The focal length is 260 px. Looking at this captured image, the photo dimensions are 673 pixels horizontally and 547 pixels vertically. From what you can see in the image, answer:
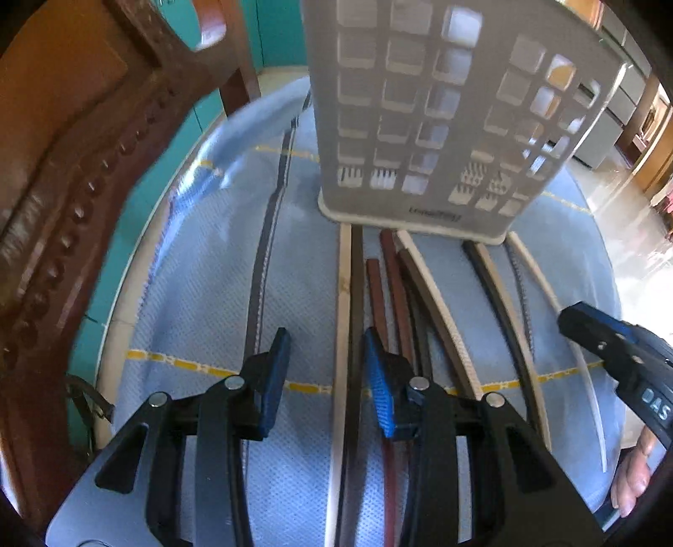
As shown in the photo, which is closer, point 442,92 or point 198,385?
point 442,92

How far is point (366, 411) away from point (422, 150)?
0.12 meters

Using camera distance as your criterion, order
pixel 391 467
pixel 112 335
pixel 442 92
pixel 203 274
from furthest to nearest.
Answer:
pixel 112 335
pixel 203 274
pixel 391 467
pixel 442 92

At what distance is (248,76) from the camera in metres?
0.18

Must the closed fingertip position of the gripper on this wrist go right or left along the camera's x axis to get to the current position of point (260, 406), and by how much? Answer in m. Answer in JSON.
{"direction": "left", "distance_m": 0.019}

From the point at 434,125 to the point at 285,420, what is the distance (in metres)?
0.14

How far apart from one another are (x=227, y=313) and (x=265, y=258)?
3.6 cm

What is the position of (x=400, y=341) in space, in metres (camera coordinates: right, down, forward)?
(0.037, 0.034, 0.120)

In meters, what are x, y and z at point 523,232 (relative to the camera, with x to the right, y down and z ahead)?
(0.149, -0.030, 0.150)

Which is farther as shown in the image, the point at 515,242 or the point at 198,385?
the point at 515,242

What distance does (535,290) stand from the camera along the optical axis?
0.430 ft

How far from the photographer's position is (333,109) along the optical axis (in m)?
0.09

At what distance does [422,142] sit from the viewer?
9.5 cm

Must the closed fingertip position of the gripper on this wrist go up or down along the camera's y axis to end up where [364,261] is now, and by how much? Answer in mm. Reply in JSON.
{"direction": "up", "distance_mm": 40}

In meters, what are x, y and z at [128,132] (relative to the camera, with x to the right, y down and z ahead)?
(-0.094, -0.066, 0.082)

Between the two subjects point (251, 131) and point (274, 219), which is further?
point (251, 131)

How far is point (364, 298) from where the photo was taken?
0.13 metres

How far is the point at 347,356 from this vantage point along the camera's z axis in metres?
0.12

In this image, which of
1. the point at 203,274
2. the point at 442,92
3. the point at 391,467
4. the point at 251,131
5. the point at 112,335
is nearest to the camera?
the point at 442,92

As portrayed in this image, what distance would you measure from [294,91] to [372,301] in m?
0.22

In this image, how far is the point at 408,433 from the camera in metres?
0.06

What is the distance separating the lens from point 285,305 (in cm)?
12.8

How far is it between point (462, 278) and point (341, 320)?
0.249ft

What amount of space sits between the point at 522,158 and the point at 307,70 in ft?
4.90

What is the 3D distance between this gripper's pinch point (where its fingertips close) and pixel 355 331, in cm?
1.7

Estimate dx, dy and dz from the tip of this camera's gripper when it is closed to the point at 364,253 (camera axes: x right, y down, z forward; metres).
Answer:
(0.022, -0.045, 0.012)

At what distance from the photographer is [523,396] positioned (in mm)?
103
